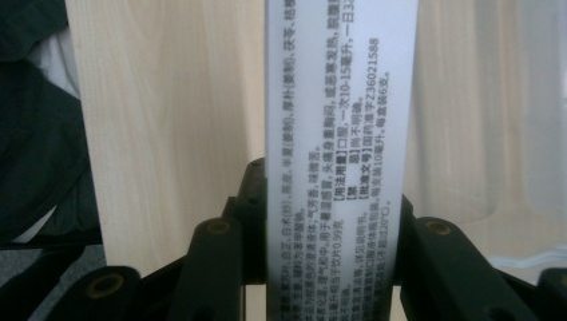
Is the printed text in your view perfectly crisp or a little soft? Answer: A little soft
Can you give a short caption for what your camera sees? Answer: Gripper holding a printed medicine box
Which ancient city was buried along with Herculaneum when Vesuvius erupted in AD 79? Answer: Pompeii was buried along with Herculaneum in that eruption.
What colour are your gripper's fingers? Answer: Black
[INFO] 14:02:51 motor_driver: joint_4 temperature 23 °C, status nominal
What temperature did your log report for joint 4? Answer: The log reported 23 °C for joint 4.
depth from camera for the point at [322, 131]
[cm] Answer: Looks like 6.2 centimeters.
